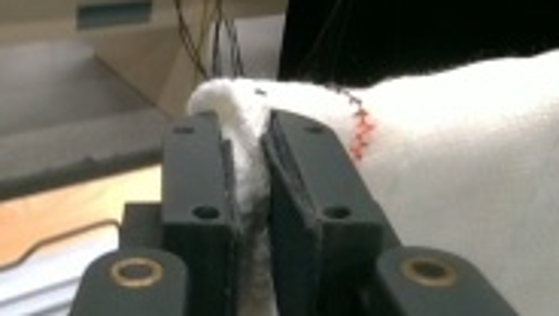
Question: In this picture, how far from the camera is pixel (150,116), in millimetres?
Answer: I'd estimate 1963 millimetres.

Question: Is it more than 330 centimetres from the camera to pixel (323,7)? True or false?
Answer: False

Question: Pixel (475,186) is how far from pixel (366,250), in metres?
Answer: I get 0.082 metres.

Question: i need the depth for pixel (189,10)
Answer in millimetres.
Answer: Somewhere near 1721 millimetres.

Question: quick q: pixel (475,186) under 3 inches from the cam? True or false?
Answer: False

